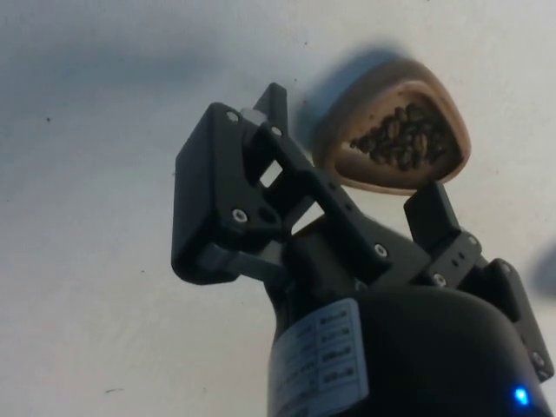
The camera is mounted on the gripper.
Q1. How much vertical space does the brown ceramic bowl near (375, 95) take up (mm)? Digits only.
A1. 26

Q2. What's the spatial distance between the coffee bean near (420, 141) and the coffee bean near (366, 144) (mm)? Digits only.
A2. 30

